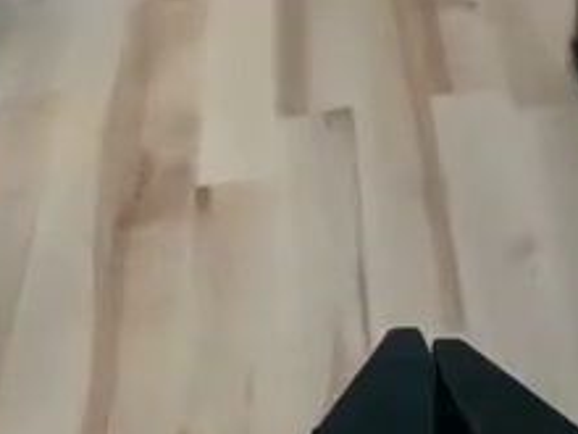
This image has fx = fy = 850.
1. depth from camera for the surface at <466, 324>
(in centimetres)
Close to 37.8 cm.
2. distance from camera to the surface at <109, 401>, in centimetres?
I'd say 39.2 cm.
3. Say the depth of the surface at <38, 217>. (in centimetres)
The surface at <38, 217> sits about 47.5 cm away.
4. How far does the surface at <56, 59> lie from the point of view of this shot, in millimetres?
It's 558 mm away.
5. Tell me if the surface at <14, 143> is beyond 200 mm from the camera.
yes
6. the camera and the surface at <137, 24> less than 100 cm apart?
yes
